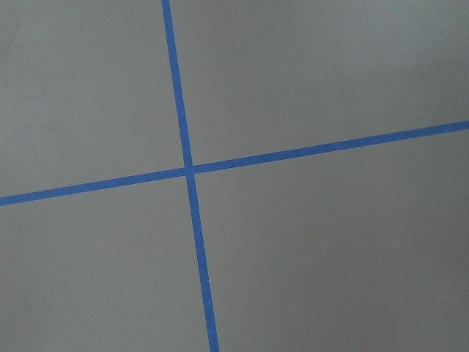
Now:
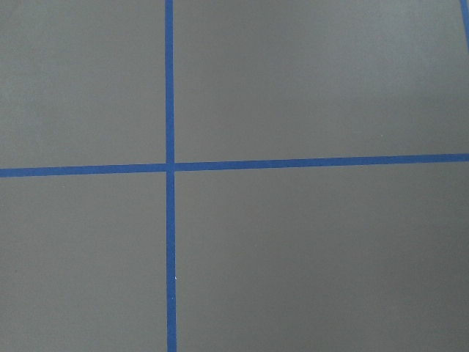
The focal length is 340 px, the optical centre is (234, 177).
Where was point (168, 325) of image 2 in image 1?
[209, 330]
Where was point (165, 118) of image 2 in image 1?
[177, 121]
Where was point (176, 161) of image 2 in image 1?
[194, 164]
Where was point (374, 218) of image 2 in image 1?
[407, 197]
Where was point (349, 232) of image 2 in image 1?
[383, 213]
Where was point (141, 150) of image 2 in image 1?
[158, 157]
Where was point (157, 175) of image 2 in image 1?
[177, 180]
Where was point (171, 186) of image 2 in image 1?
[193, 190]
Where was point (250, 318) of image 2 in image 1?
[291, 314]
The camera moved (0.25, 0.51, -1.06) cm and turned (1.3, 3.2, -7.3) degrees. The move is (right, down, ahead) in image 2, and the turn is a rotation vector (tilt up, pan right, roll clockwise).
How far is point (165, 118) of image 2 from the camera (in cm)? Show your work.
Same point in image 1: (177, 121)
Lens distortion: small
Without the rotation = (177, 121) rotated by (-1.3, -3.2, 7.3) degrees = (165, 120)
Parallax in y = 120 - 118 = 2 px, too small to triangulate
Depth ≈ 42.5 cm
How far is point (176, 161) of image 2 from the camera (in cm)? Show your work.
Same point in image 1: (194, 164)
Lens distortion: small
Without the rotation = (194, 164) rotated by (-1.3, -3.2, 7.3) degrees = (176, 165)
Parallax in y = 165 - 161 = 4 px, too small to triangulate
Depth ≈ 41.7 cm
